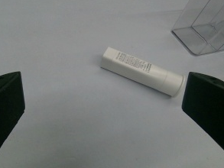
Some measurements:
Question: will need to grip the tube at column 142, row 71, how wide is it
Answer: 0.9 inches

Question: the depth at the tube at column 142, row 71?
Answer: 7.0 inches

